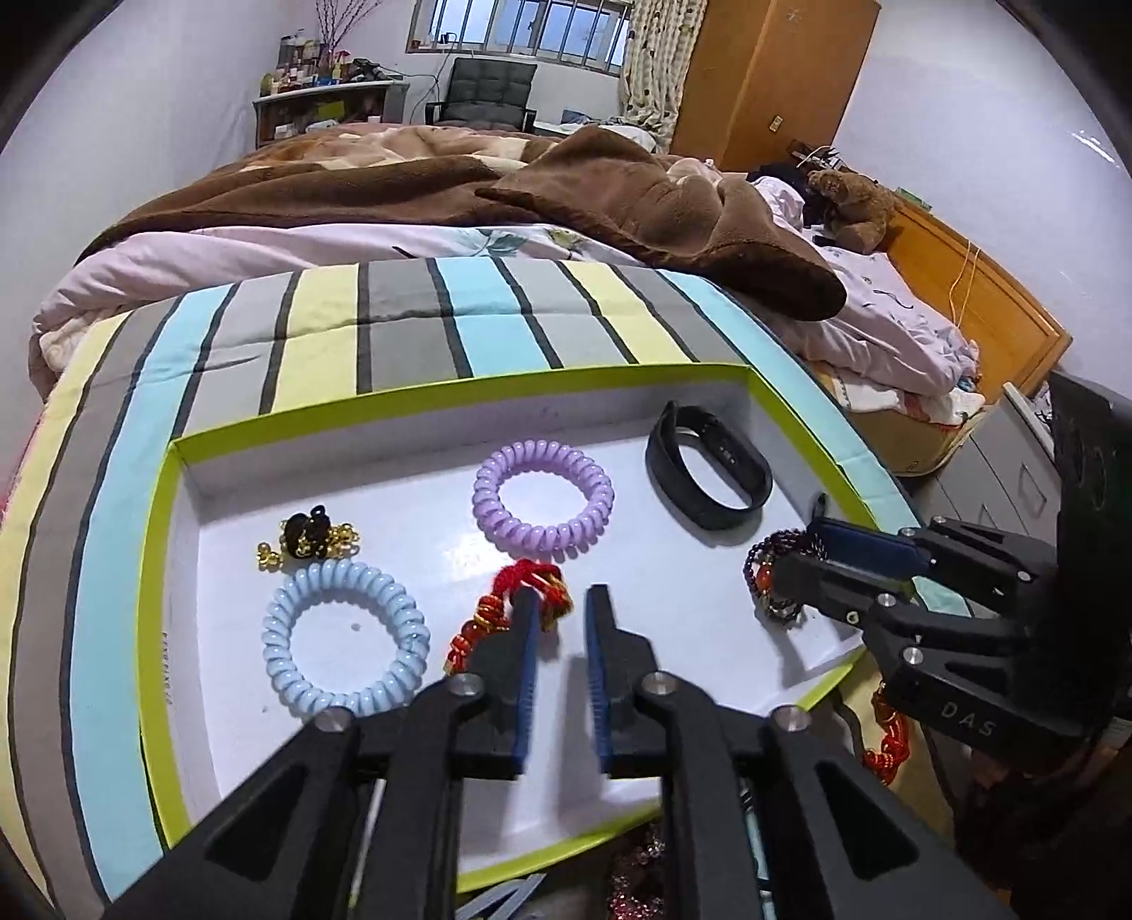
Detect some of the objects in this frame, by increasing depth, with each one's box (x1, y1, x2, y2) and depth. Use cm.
light blue coil bracelet: [262, 559, 430, 718], 11.2 cm
red braided bracelet: [444, 559, 573, 675], 12.2 cm
purple coil hair tie: [473, 439, 614, 553], 15.6 cm
black fitness wristband: [646, 401, 773, 531], 19.6 cm
brown blanket: [83, 125, 845, 321], 54.2 cm
brown teddy bear: [808, 169, 897, 255], 96.1 cm

